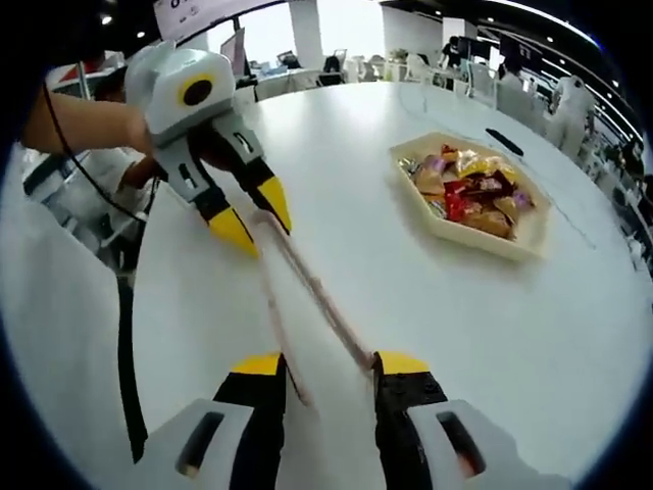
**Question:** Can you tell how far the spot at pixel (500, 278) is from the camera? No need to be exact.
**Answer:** 14 centimetres

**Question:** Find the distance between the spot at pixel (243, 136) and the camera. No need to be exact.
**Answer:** 15 centimetres

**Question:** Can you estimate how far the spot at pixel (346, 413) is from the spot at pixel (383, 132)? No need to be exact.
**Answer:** 38 centimetres

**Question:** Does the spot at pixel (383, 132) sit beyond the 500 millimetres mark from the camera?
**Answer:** No

